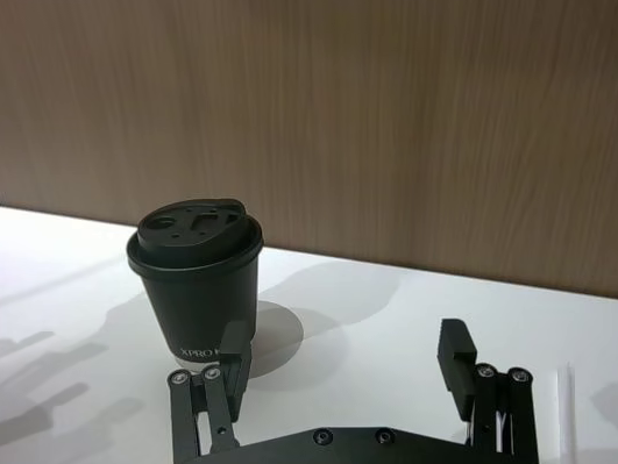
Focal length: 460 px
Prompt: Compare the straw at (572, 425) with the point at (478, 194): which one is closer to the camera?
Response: straw at (572, 425)

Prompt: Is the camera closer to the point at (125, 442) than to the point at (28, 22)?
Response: yes

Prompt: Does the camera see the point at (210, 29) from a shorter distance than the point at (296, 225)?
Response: yes

